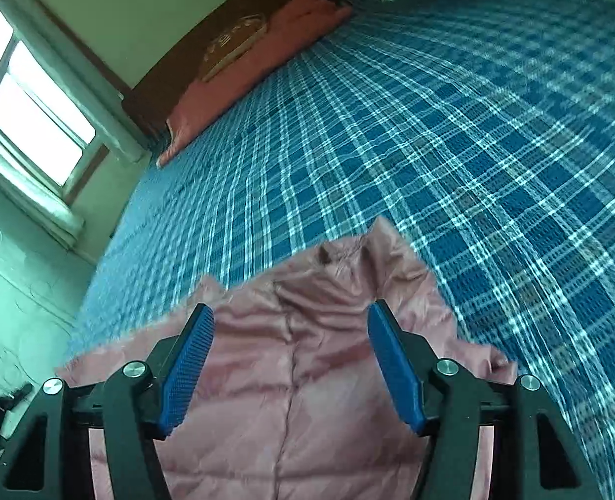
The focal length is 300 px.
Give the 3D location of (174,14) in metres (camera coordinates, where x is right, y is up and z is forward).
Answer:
(-0.706, 1.266, 1.158)

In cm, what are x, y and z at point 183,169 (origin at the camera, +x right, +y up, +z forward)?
(-39.1, 25.1, 88.2)

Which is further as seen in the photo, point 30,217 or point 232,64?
point 30,217

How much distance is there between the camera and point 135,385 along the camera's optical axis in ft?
0.219

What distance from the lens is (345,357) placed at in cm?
19.8

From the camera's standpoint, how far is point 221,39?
40.04 inches

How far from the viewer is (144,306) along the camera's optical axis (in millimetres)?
480

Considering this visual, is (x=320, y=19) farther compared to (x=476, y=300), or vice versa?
(x=320, y=19)

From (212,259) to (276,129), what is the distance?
0.985 feet

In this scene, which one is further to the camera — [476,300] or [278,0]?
[278,0]

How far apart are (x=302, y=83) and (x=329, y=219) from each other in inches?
19.79

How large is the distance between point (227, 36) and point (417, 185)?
1.172 m

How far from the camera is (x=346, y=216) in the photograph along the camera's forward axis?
30.4 centimetres

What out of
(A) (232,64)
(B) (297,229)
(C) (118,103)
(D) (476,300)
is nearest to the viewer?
(D) (476,300)

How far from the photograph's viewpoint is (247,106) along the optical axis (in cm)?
85.8

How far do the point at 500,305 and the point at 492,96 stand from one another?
0.240 metres

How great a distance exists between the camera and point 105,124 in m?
1.330

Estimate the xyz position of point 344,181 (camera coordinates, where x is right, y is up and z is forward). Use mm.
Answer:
(43, 77, 338)

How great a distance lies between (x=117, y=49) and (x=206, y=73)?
2.614 ft

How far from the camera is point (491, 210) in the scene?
0.205 meters

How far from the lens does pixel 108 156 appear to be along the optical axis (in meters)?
1.628

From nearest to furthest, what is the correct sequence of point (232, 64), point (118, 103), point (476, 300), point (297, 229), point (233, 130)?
point (476, 300), point (297, 229), point (233, 130), point (232, 64), point (118, 103)

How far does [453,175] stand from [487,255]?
91mm
